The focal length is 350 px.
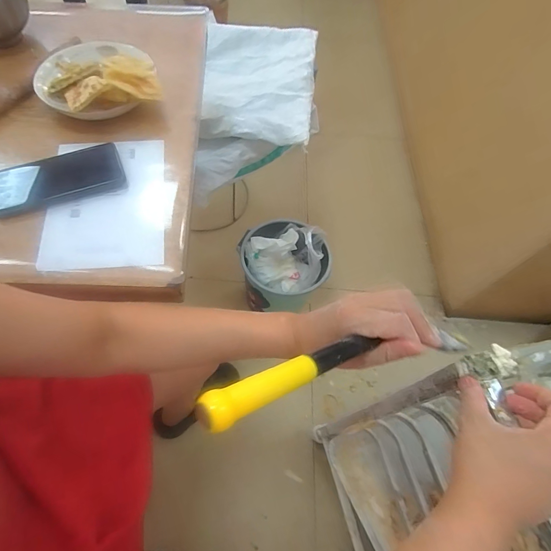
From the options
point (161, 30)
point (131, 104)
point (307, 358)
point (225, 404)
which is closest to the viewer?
point (225, 404)

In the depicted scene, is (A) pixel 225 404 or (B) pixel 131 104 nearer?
(A) pixel 225 404

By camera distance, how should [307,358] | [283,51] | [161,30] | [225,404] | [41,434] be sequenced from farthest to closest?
[283,51], [161,30], [41,434], [307,358], [225,404]

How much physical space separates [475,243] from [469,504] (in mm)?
1148

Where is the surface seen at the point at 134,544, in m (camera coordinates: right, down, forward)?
(-0.208, 0.396, 0.469)

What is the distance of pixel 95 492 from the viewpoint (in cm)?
44.0

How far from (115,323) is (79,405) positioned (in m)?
0.21

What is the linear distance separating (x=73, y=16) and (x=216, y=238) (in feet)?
2.65

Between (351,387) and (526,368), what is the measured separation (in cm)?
75.0

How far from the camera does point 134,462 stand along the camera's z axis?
1.660ft

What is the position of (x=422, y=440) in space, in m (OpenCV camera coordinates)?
(0.243, 0.282, 0.621)

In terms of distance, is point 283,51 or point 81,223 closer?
point 81,223

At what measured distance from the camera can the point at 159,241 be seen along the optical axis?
40.8cm

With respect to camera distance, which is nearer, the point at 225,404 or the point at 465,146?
the point at 225,404

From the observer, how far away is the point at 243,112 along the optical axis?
2.819ft

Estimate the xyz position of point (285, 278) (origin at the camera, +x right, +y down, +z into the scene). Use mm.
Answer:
(22, 10, 1021)

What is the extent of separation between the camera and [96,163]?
43.9 centimetres

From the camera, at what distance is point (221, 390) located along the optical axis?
0.740 ft

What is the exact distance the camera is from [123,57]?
523 mm

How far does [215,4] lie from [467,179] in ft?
4.67

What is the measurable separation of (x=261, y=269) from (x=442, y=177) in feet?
2.71

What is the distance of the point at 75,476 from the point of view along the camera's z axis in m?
0.42

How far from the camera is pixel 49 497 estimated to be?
1.273ft
